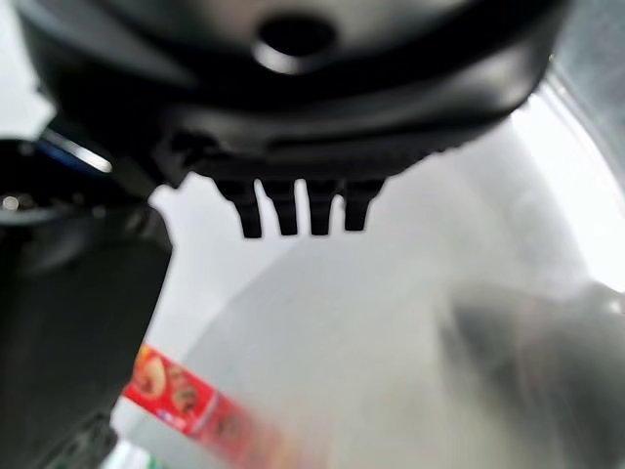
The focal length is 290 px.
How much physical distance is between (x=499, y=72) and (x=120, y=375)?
0.12 meters

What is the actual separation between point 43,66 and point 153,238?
0.139 feet

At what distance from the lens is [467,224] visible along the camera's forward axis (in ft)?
0.72

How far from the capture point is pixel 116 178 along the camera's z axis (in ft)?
0.24

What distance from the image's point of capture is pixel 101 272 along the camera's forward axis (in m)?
0.07

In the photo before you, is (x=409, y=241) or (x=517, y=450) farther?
(x=409, y=241)

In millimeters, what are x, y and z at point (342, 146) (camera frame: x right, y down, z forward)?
(7, -24, 70)

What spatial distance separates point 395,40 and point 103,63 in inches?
1.99

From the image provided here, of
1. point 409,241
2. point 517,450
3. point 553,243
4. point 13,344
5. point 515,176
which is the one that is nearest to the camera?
point 13,344

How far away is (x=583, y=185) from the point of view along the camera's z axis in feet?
0.53

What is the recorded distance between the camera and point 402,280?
23.7 centimetres

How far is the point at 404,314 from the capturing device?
209 millimetres

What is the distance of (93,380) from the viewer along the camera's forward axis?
3.20 inches

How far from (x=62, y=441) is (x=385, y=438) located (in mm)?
141

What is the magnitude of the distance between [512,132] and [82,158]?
0.975 ft

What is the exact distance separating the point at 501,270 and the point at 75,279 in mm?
191

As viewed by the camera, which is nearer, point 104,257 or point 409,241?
point 104,257

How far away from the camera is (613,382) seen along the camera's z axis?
106 mm

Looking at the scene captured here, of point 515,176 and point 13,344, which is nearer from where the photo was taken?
point 13,344

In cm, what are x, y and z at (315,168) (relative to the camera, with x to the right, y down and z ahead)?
(0.1, -2.2, 8.2)

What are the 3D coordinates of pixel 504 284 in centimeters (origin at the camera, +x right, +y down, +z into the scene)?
(10.5, 2.1, 16.2)

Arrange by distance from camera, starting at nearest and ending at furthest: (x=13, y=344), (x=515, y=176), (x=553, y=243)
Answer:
(x=13, y=344) → (x=553, y=243) → (x=515, y=176)

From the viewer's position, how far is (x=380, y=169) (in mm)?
86
